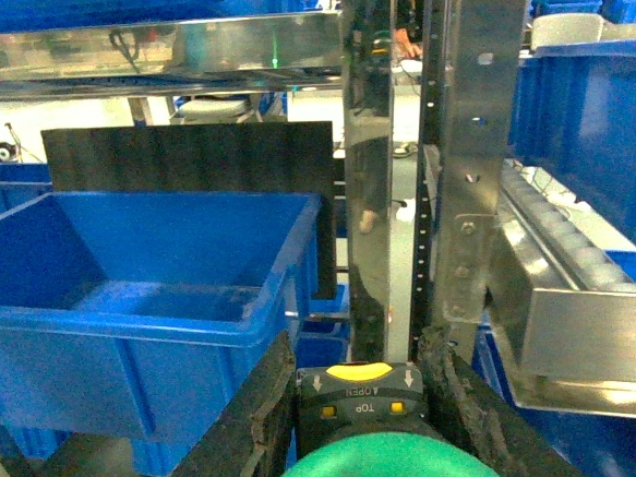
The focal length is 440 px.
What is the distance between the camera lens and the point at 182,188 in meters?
0.72

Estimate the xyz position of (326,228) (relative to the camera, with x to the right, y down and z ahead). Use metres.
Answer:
(0.012, -0.015, 0.668)

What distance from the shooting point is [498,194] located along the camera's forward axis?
421 millimetres

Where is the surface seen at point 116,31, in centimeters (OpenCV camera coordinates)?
(-15.7, -16.1, 34.1)

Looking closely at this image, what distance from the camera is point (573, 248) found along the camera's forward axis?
373mm

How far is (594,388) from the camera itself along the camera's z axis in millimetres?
336

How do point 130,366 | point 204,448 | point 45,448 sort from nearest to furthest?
1. point 204,448
2. point 130,366
3. point 45,448

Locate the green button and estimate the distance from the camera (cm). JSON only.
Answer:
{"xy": [388, 466], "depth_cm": 6.6}

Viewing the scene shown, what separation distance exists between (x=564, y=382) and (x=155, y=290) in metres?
0.60

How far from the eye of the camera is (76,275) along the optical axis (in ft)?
2.36

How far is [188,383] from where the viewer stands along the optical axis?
15.75 inches

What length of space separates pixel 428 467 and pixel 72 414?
49.4 cm

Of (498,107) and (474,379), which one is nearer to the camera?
(474,379)

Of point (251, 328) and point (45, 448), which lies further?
point (45, 448)

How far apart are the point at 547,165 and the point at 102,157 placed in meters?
0.72

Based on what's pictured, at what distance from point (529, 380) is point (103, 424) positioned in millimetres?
414

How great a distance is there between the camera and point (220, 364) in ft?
1.23

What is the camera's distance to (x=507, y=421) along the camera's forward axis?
0.07 m
